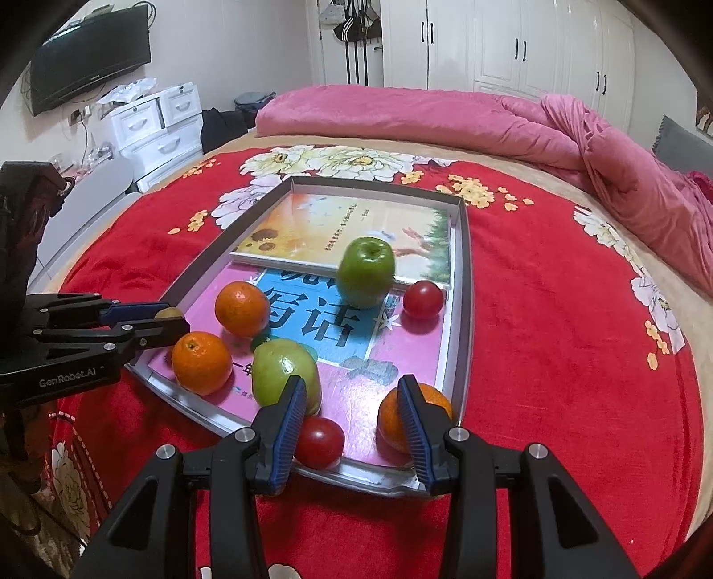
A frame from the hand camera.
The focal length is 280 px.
the green apple located at (366, 271) camera distance:
16.6 cm.
Euclidean distance the surface at (279, 356) to the green apple located at (366, 271):
7.3 cm.
nearer the camera, the surface at (332, 367) or the surface at (476, 456):
The surface at (476, 456).
nearer to lens (the surface at (280, 150) / the surface at (475, 350)):
The surface at (475, 350).
depth to the surface at (342, 475):
12.9 cm.
measured depth of the surface at (481, 233):
27.0 cm.
the surface at (279, 356) depth (from camera):
13.9 cm.
